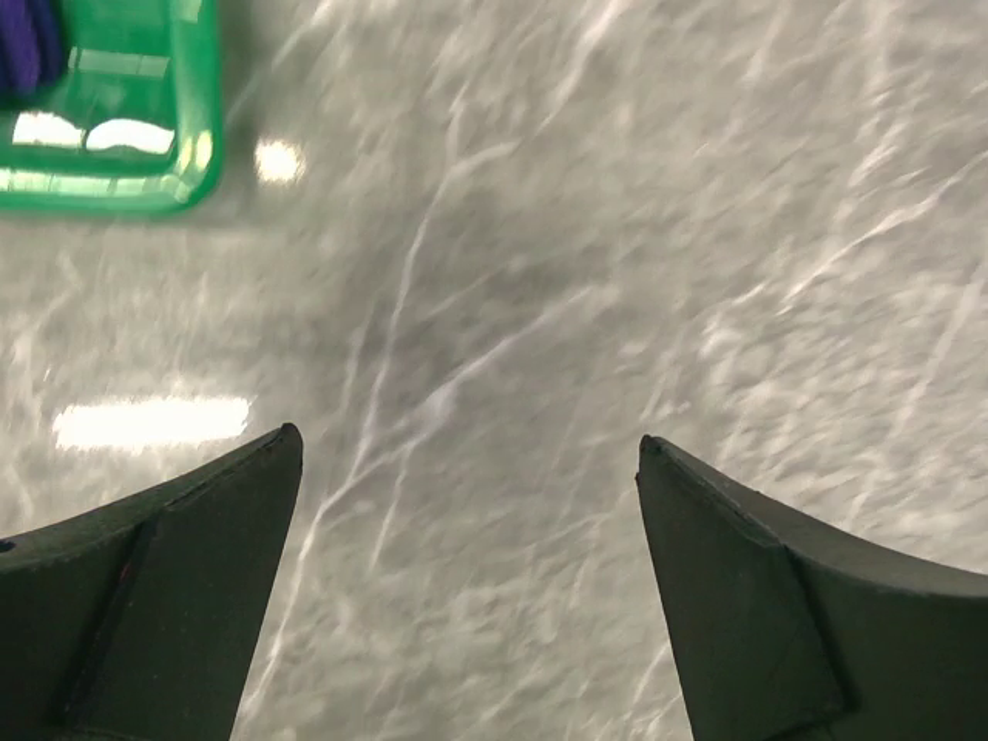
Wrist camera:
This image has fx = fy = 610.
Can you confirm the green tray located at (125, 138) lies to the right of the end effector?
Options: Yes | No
No
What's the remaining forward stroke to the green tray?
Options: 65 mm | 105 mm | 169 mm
105 mm
